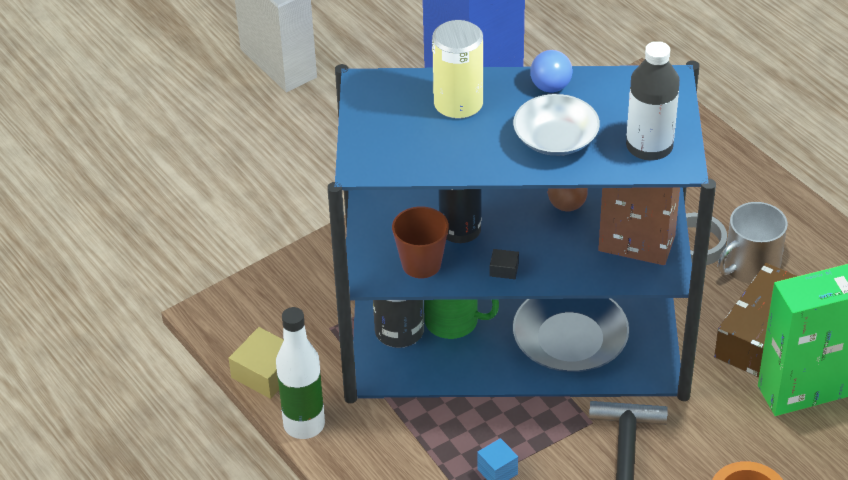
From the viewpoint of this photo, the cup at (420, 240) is 8.8 ft away.
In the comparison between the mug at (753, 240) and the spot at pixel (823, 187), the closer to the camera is the mug at (753, 240).
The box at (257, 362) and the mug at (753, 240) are 2.5 ft apart.
